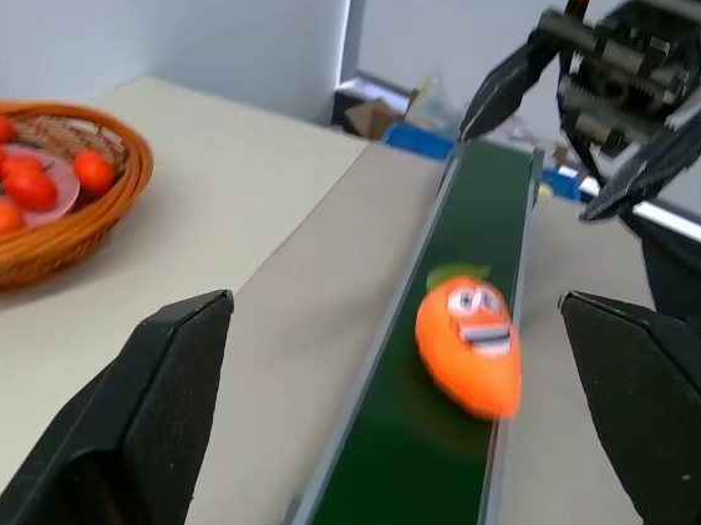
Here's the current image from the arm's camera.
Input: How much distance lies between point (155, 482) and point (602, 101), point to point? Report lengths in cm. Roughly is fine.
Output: 24 cm
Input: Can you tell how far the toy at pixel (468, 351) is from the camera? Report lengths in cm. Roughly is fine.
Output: 27 cm
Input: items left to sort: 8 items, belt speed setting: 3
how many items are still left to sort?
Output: there are 8 items left to sort.
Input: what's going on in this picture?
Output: a gripper's black fingers are over a green conveyor belt carrying an orange carrot-like toy with a funny face, with a basket of red and orange items on the left and another robot gripper at the top right.
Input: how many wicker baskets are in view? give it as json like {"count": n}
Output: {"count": 1}
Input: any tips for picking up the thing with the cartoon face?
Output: grip it gently around its sides, since it looks soft and could squash or slip if squeezed too hard.
